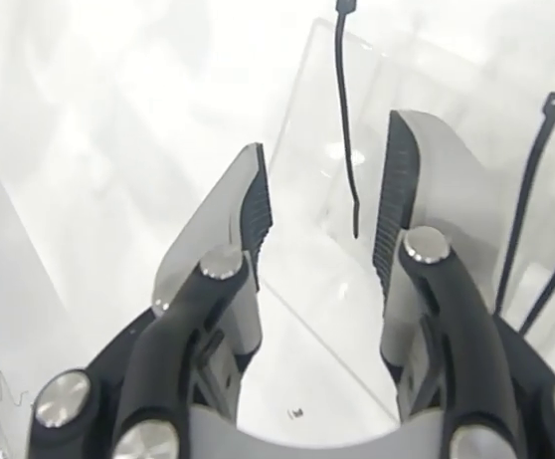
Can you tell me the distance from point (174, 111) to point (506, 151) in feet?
0.612

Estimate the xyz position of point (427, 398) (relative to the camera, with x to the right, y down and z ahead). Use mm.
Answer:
(24, 26, 75)

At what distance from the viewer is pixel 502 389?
0.067 meters

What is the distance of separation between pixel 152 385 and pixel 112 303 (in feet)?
1.054

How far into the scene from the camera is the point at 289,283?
0.710ft

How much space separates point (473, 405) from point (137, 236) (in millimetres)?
285

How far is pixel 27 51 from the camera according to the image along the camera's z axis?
394mm

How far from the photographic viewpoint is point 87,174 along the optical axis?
36.0 centimetres

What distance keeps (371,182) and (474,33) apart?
0.066 meters

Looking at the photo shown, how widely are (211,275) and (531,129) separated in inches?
3.89

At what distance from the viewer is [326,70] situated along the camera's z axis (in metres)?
0.168

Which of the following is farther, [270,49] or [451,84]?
[270,49]

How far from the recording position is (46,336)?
3185 mm

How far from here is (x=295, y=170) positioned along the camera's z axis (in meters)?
0.196

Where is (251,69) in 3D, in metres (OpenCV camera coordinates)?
(-0.012, -0.076, 0.199)

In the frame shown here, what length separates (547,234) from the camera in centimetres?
12.5

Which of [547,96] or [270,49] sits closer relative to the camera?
[547,96]

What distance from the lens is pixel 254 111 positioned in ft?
0.674

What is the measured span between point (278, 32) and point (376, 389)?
155 millimetres

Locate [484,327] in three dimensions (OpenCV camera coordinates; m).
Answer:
(0.035, 0.015, 0.074)
